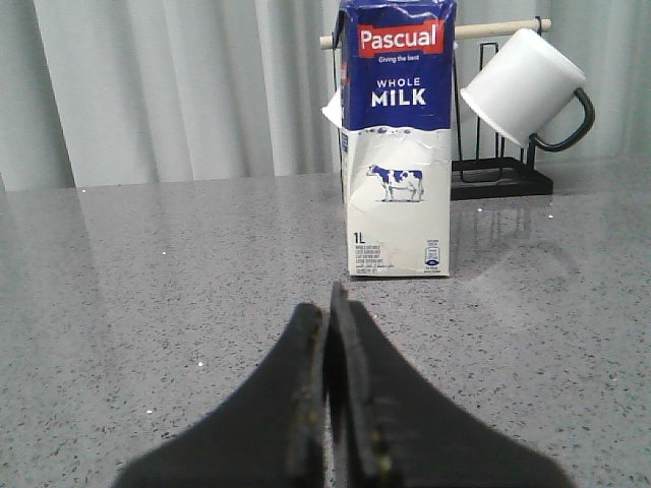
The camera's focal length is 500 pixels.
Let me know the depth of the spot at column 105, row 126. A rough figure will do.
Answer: 701 millimeters
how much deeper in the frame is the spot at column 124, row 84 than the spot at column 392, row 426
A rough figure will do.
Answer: 619 millimeters
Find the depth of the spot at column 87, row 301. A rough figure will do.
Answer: 380 millimeters
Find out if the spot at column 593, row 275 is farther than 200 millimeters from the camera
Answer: Yes
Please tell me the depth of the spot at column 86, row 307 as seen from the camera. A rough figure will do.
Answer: 369 millimeters
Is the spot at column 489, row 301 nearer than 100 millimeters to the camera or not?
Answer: No
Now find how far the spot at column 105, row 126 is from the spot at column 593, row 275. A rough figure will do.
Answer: 629 millimeters
